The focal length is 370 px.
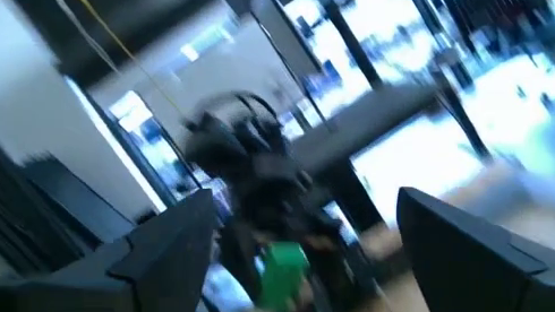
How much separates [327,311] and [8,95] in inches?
139.78

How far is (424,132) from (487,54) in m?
0.87

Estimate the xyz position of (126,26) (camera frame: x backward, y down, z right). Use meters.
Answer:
(-3.292, -1.185, -1.383)

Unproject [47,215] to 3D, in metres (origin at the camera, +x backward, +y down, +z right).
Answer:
(-0.610, 0.099, -0.384)

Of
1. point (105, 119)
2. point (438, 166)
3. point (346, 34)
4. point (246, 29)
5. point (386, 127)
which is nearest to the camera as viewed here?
point (386, 127)

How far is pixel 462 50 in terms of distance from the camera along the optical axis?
2131 millimetres

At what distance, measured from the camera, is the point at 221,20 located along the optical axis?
3.30 meters

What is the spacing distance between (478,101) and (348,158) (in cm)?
280.6

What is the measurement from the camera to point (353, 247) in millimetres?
755

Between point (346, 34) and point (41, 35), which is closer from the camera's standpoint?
point (346, 34)

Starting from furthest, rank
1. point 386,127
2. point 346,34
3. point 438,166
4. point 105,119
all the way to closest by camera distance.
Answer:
point 105,119 → point 438,166 → point 346,34 → point 386,127

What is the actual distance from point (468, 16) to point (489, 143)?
42.70 inches

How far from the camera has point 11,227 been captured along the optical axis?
2.54 m

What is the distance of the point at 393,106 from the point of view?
109.0 centimetres

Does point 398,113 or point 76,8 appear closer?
point 398,113

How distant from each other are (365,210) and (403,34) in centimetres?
281.4

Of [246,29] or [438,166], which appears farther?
[246,29]

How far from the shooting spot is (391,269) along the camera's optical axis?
0.67m

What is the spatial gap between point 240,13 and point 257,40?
32.7 cm

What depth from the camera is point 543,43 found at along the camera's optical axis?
2768mm

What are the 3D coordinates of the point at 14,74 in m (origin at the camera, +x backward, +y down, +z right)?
(-3.148, -0.719, -2.311)

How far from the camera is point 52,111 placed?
3.25m

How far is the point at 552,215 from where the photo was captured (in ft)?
1.83
